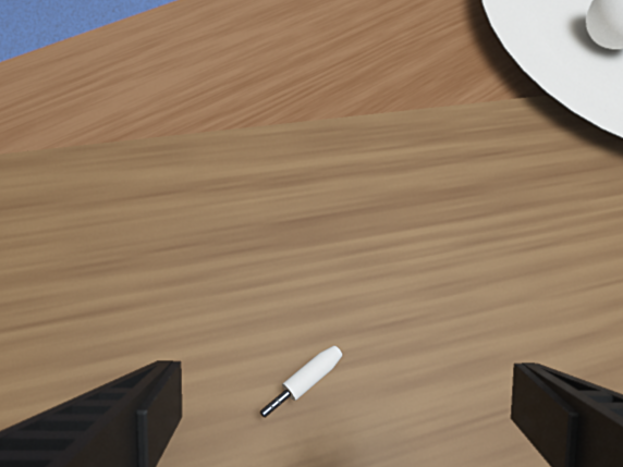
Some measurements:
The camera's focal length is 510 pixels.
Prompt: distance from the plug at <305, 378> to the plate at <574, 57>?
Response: Straight line: 28.3 centimeters.

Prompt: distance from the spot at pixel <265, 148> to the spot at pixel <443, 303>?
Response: Straight line: 11.9 centimeters.

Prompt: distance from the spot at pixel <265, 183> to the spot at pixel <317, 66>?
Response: Straight line: 9.1 centimeters.

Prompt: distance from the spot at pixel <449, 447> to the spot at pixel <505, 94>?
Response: Straight line: 21.7 centimeters.

